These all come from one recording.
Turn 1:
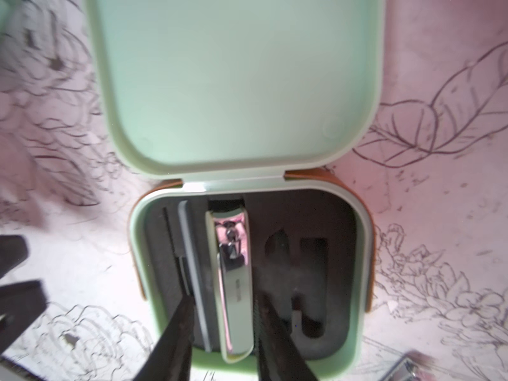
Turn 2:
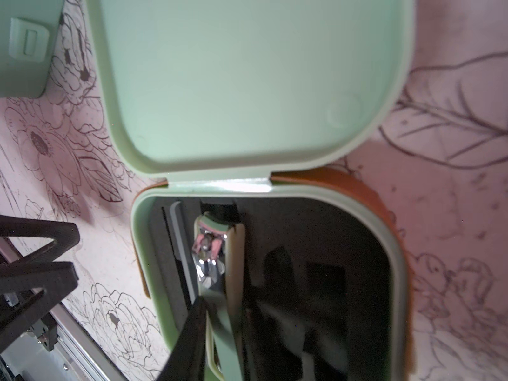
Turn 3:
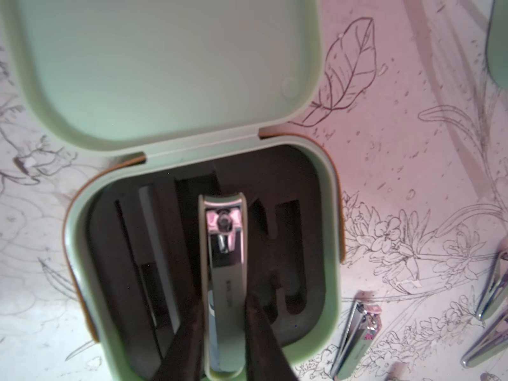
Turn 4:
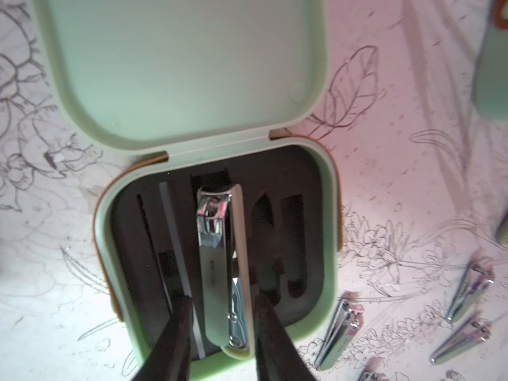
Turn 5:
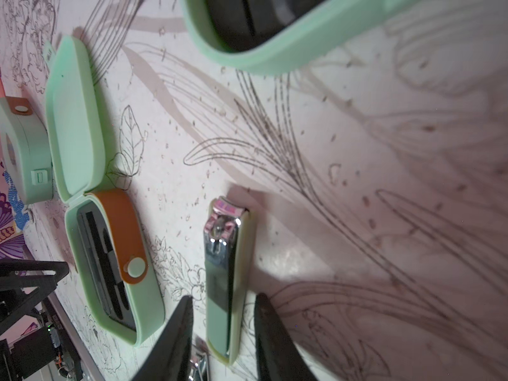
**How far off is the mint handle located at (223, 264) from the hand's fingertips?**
~22 mm

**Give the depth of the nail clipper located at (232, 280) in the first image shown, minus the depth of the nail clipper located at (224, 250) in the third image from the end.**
22 mm

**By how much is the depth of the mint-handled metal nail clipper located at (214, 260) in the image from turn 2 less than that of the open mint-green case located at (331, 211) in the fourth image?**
30 mm

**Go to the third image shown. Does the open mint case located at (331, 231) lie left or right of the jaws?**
right

